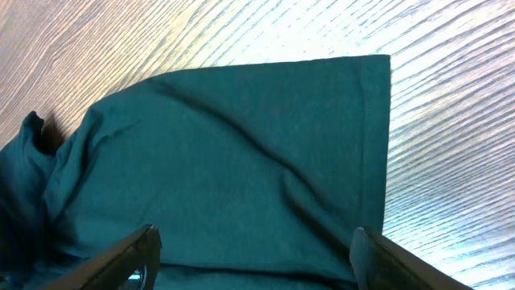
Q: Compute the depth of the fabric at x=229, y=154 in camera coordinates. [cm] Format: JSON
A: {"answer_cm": 24.1}
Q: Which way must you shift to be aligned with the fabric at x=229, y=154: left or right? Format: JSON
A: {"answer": "left"}
